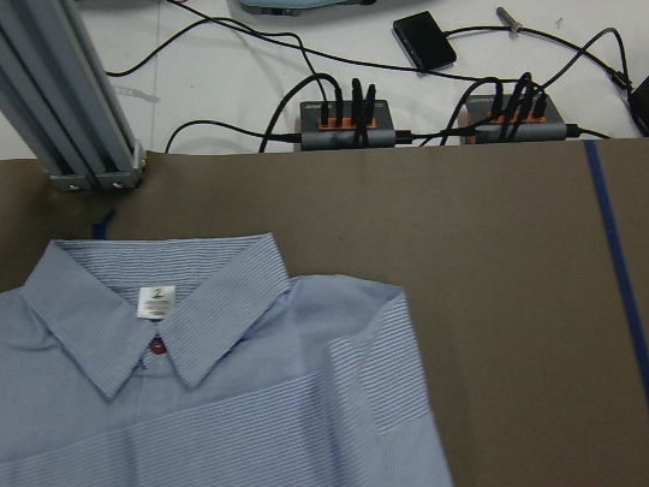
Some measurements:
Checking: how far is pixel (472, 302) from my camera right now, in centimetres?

Around 41.7 centimetres

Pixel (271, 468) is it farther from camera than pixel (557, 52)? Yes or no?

No

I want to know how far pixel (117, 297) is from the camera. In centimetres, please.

Around 39.9 centimetres

